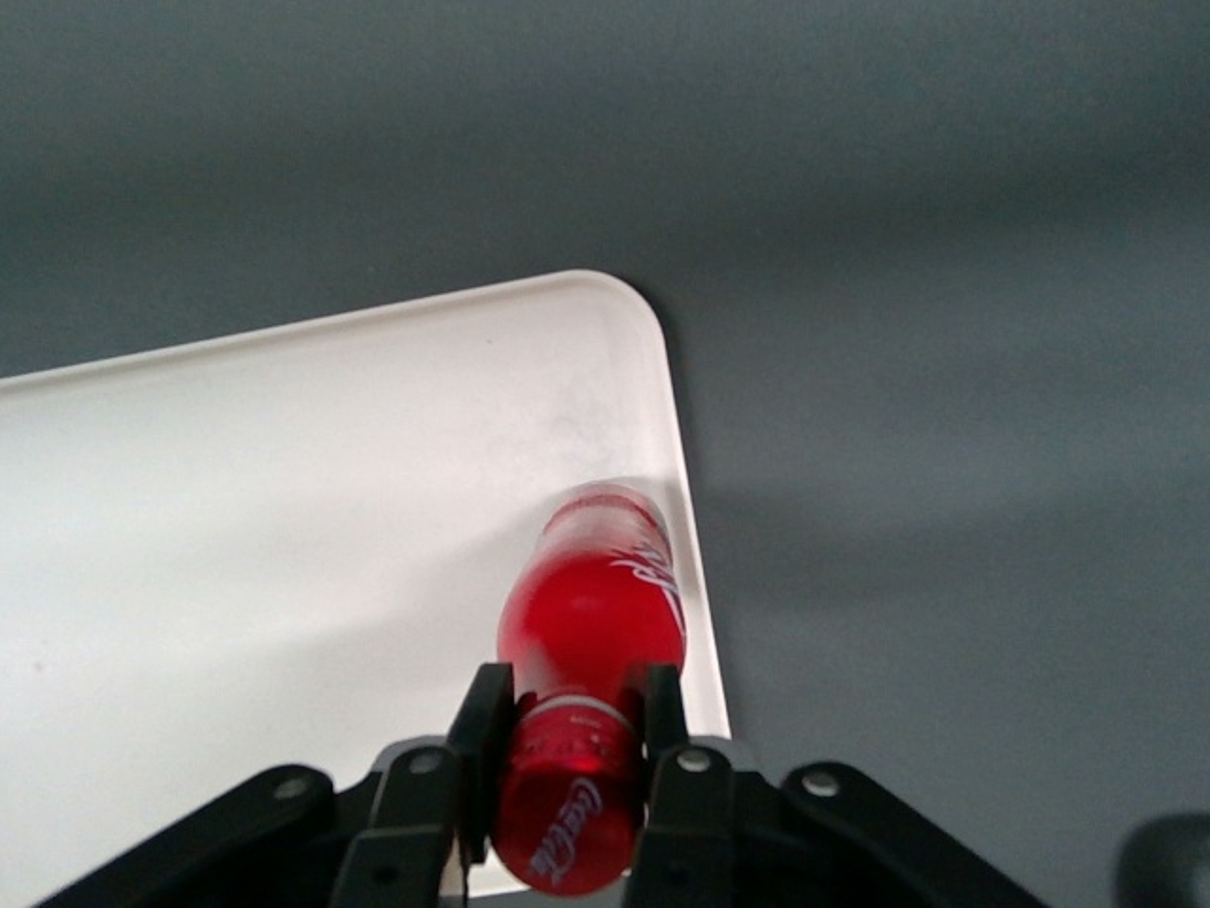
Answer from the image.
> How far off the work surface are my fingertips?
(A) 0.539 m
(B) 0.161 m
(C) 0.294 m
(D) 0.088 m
(B) 0.161 m
